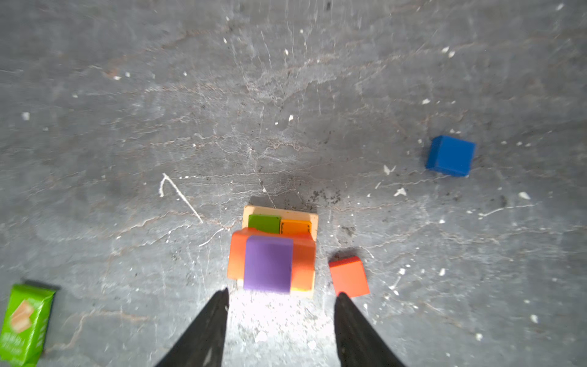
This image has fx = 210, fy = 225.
If someone who confuses left with right were asked to point at the object on the left here, which would they point at, the purple cube at pixel 268,268 or the blue cube at pixel 450,155? The blue cube.
Would sliding the blue cube at pixel 450,155 a little rightward in the image bring it nearer to the red cube at pixel 348,276? No.
